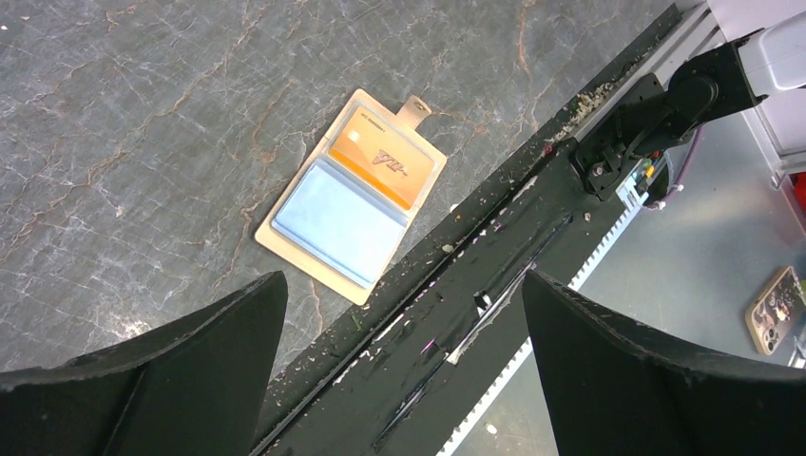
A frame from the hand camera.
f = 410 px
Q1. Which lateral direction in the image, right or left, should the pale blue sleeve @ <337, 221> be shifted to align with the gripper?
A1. right

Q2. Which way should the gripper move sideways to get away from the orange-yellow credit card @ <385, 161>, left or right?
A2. right

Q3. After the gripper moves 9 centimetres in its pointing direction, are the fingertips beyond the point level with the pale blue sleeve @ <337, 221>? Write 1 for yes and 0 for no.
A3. 0

